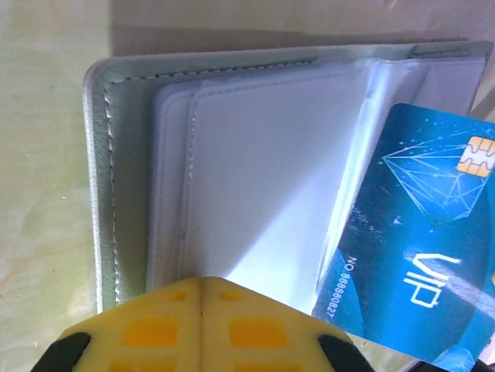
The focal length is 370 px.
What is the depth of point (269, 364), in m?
0.058
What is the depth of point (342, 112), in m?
0.102
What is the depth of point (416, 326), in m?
0.124
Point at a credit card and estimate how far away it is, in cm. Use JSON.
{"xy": [416, 244], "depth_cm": 11.9}
